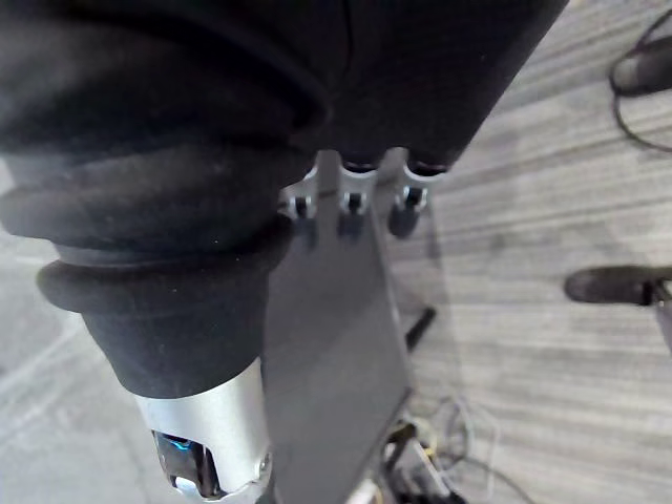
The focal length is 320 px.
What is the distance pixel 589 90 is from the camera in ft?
1.524

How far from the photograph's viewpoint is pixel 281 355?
32.1 centimetres

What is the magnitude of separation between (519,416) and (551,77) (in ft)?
2.244

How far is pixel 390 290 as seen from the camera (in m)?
0.511

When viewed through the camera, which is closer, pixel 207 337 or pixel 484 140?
pixel 207 337

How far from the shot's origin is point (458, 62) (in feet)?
0.204

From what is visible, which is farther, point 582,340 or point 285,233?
point 582,340

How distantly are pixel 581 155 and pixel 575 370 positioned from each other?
404 mm

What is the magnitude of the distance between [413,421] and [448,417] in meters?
0.103

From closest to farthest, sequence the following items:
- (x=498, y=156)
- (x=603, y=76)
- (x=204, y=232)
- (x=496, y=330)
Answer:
(x=204, y=232) → (x=603, y=76) → (x=498, y=156) → (x=496, y=330)

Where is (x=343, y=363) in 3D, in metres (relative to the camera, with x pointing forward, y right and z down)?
(0.402, 0.022, 0.129)

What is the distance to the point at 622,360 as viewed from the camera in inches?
21.92

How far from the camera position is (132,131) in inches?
1.59

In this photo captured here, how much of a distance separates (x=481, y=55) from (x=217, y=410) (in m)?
0.093

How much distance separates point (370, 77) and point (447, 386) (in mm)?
870

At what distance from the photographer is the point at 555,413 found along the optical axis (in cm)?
66.0

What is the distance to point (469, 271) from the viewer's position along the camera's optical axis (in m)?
0.665

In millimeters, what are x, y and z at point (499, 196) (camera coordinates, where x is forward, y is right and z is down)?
(585, 322, -122)

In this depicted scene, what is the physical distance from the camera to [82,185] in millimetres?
44

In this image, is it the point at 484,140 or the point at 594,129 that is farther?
the point at 484,140

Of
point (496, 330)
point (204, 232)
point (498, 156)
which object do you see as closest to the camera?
point (204, 232)

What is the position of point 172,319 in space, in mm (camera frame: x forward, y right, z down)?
(56, -27, 10)

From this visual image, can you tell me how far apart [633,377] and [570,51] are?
0.562 metres
